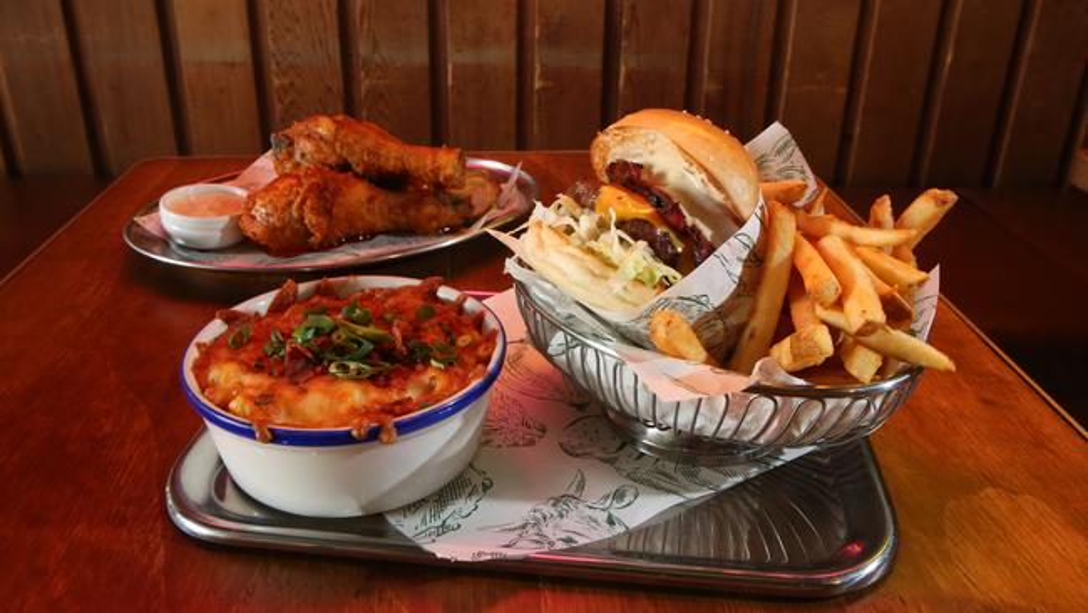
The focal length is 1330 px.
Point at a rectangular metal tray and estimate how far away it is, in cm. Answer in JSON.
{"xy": [673, 546], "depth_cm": 57.6}
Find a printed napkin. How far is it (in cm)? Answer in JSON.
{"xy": [553, 471], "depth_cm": 62.4}
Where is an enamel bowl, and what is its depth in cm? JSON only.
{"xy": [345, 454], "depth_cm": 55.7}
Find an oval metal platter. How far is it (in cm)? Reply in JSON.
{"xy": [333, 255], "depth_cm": 89.3}
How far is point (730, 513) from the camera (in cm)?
60.3
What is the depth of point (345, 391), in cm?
57.0
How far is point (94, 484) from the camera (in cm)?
61.6
